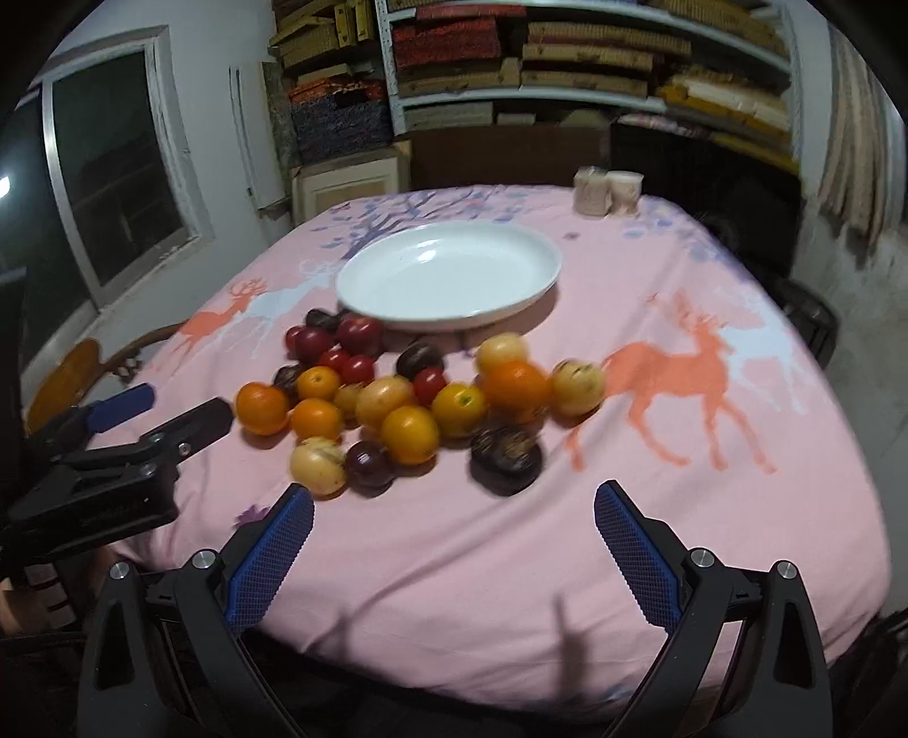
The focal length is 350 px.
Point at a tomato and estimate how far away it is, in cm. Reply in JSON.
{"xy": [408, 429], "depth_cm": 21.4}
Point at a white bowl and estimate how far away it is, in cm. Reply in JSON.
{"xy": [452, 275], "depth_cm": 41.0}
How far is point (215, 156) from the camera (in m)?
1.000
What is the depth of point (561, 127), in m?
1.098
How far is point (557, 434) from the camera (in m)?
0.233
